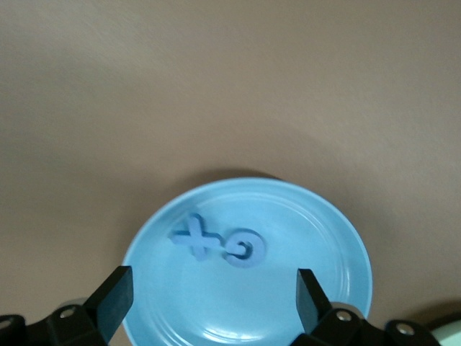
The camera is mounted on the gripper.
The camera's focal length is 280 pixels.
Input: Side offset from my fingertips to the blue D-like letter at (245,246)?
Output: 2.1 cm to the right.
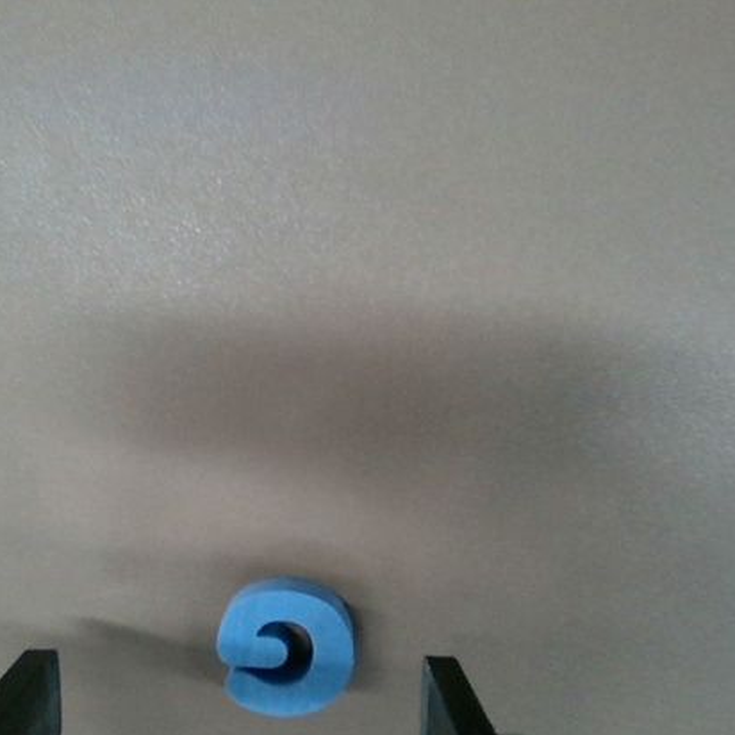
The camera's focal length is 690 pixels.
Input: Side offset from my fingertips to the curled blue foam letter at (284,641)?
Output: 1.0 cm to the right.
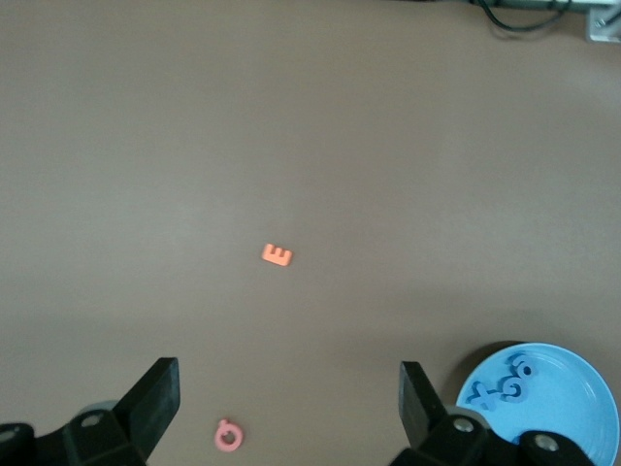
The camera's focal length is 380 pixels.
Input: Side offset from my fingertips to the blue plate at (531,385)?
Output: 28.1 cm to the right.
